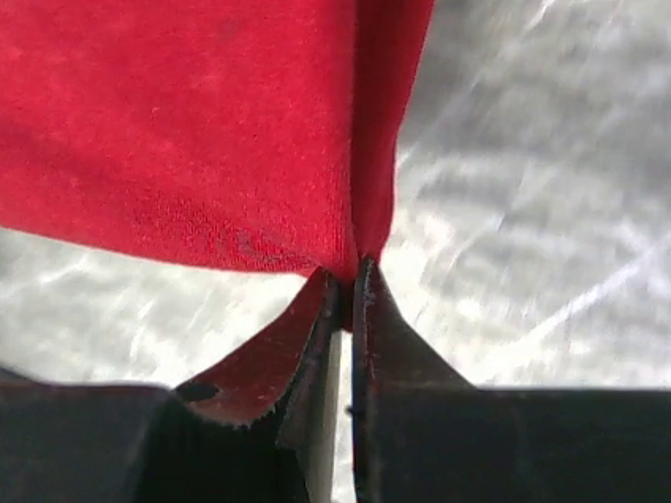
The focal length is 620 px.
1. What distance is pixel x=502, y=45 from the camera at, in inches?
6.2 in
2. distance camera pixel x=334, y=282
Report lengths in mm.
130 mm
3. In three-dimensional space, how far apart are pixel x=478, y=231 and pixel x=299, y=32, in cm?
8.5 cm
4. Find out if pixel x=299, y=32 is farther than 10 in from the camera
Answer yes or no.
no
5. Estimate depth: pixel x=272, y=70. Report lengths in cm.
16.2 cm
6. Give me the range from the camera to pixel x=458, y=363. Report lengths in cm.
24.0 cm
